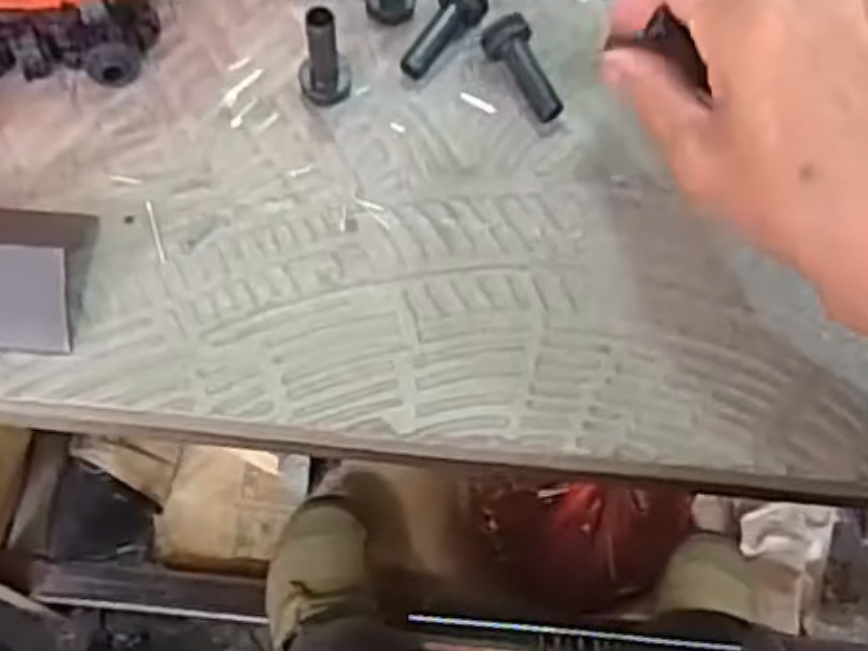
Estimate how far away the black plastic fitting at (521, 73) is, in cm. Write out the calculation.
Endpoints: (496, 16), (545, 128)
Real size ≈ 4.3 cm
Apparent size = √((545 - 496)² + (128 - 16)²) = 122 px
Focal length ≈ 1080 px
Distance = focal length · real size / apparent size = 1080 · 4.3 / 122 = 38.1 cm
